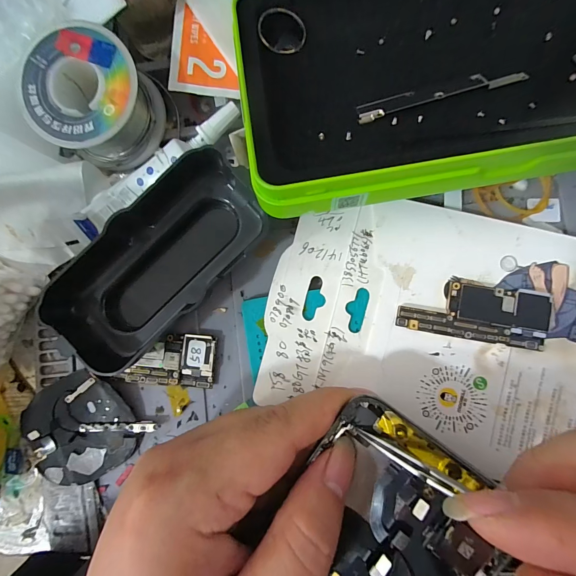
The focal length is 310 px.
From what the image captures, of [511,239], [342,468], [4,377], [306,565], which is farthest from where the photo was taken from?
[4,377]

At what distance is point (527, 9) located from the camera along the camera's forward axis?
0.13 m

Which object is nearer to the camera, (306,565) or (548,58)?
(306,565)

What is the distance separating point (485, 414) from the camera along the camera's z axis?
0.14 meters

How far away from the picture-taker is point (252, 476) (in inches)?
4.01

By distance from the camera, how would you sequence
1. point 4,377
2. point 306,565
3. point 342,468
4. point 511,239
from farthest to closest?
1. point 4,377
2. point 511,239
3. point 342,468
4. point 306,565

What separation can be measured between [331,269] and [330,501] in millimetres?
96

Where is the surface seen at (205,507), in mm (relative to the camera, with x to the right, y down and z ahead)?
(-25, 66, 94)

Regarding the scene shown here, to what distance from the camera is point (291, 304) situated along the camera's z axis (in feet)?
0.51

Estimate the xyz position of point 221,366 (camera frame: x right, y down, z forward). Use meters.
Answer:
(-0.035, 0.041, 0.163)

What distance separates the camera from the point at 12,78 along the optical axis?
0.14 m

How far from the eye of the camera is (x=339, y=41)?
0.448 feet

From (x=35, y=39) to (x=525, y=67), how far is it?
20.9cm

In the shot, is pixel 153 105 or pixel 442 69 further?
pixel 153 105

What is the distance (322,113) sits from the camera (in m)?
0.13

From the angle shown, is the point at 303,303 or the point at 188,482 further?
the point at 303,303

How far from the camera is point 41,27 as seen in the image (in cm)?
13.8

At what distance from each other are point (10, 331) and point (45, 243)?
0.05 metres

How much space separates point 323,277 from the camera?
0.508 feet

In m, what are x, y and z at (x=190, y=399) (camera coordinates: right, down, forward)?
(-0.050, 0.058, 0.161)

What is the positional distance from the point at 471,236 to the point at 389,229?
39 mm

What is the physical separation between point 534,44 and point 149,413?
0.795 ft

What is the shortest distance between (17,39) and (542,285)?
26.4 cm
